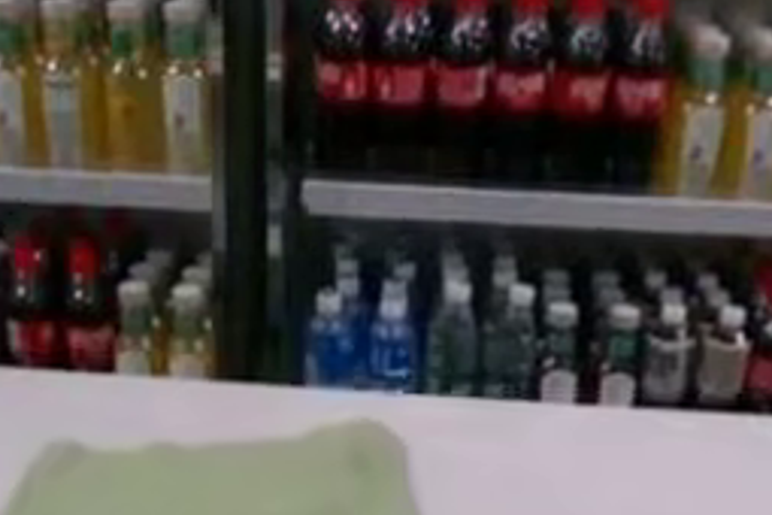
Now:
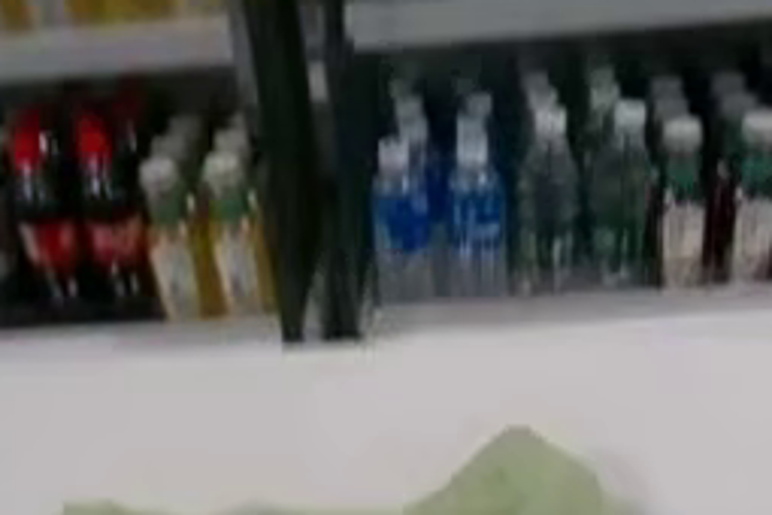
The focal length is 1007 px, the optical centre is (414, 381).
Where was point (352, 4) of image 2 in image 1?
[309, 182]
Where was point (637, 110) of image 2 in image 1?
[528, 291]
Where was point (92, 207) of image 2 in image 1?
[72, 312]
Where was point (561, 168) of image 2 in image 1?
[464, 329]
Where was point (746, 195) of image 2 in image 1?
[610, 368]
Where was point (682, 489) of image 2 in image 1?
[446, 470]
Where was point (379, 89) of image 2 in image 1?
[325, 251]
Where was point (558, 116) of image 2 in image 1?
[465, 288]
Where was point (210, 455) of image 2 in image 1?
[176, 429]
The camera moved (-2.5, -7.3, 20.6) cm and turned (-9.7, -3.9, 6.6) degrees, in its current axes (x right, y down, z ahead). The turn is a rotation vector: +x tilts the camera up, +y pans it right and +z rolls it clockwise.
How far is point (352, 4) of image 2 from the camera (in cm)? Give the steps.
Same point in image 1: (309, 182)
Lens distortion: small
With the camera's turn undone = (309, 182) rotated by (9.7, 3.9, -6.6) degrees = (341, 9)
Disparity in x = 341 - 352 = -11 px
Pixels from centre = 341 - 414 = -73 px
Depth = (focal length * move right - pixels from centre * move ahead) / disparity = (1007 * (-2.5) - (-73) * 20.6) / (-11) = (-2517.5 - (-1503.8)) / (-11) = -1013.7 / (-11) = 92.2 cm
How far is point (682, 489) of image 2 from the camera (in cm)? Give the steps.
Same point in image 1: (446, 470)
Lens distortion: small
With the camera's turn undone = (446, 470) rotated by (9.7, 3.9, -6.6) degrees = (515, 291)
Disparity in y = 291 - 489 = -198 px
Pixels from centre = 291 - 381 = -90 px
Depth = (focal length * move down - pixels from centre * move ahead) / disparity = (1007 * (-7.3) - (-90) * 20.6) / (-198) = (-7351.1 - (-1854)) / (-198) = -5497.1 / (-198) = 27.8 cm
